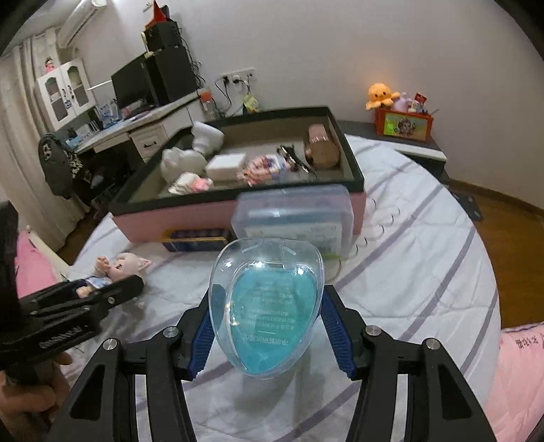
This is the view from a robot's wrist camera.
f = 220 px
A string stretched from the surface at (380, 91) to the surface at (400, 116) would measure 17.0 cm.
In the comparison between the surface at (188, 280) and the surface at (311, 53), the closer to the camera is the surface at (188, 280).
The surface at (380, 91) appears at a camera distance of 89.7 cm.
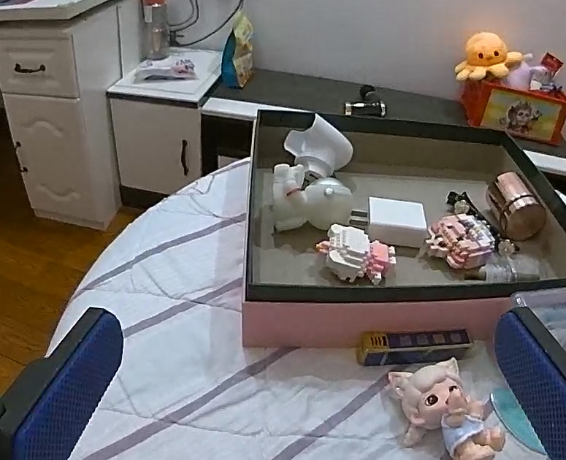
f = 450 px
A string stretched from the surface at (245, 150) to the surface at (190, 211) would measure 92.3 cm.
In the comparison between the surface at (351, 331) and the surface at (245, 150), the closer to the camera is the surface at (351, 331).
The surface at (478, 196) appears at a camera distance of 44.5 cm.
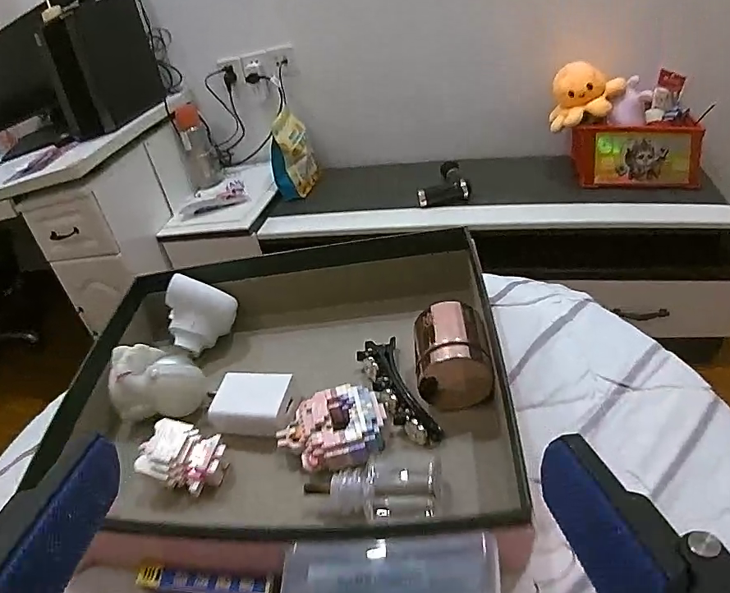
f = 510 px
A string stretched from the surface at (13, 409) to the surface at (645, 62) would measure 226.3 cm.
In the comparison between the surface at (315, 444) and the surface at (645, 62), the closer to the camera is the surface at (315, 444).
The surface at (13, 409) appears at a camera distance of 145.7 cm.
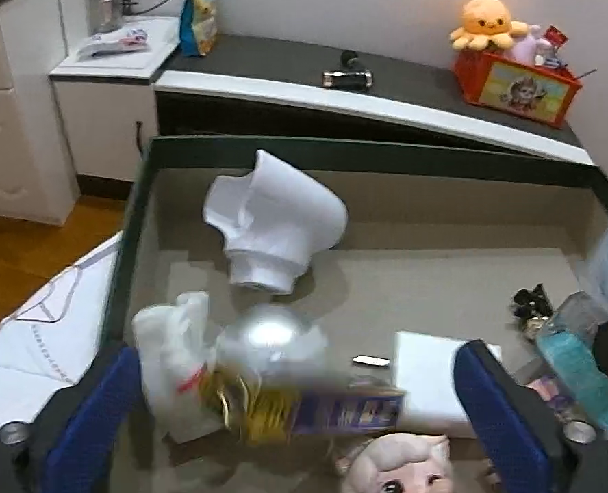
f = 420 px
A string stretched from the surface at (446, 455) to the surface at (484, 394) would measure 6.0 cm.
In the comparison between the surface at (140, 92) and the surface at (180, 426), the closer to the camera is the surface at (180, 426).
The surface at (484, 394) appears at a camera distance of 8.9 cm.
